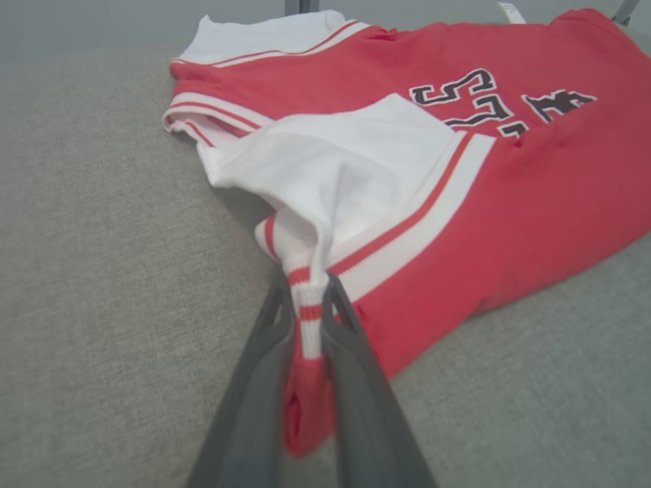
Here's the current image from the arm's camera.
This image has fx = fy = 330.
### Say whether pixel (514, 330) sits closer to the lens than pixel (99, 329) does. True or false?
false

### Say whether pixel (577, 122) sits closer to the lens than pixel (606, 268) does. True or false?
false

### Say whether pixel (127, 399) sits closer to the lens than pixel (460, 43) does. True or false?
true

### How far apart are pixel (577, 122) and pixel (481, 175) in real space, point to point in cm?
It comes to 9.7 cm.

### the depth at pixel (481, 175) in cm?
I'd estimate 16.3 cm.

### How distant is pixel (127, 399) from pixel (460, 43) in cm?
Estimated: 30.8 cm.

